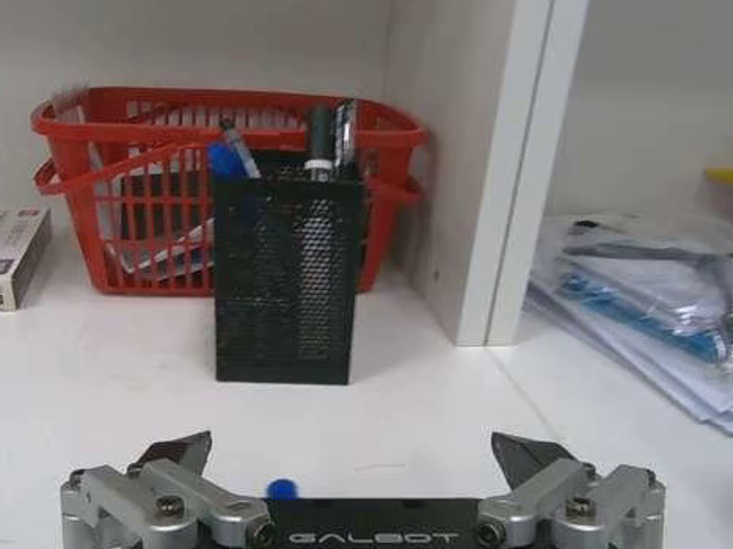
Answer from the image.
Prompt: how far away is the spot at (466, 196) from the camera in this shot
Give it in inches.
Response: 14.4 inches

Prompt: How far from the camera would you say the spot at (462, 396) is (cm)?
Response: 32.8 centimetres

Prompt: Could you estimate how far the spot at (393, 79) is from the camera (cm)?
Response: 52.0 centimetres

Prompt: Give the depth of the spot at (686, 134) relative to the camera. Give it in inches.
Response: 24.8 inches

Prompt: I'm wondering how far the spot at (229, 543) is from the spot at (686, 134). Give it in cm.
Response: 64.5 centimetres

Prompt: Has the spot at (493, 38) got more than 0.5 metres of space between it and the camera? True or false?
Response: false

